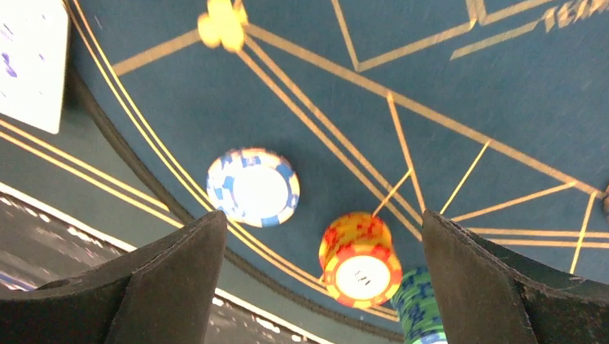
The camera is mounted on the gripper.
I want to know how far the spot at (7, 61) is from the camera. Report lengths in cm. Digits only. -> 17.3
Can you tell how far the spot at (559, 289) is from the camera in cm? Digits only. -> 6.5
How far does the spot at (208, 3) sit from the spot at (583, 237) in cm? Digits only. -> 24.7
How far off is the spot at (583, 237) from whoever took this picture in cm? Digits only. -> 20.1
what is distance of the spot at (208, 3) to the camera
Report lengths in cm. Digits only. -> 17.1
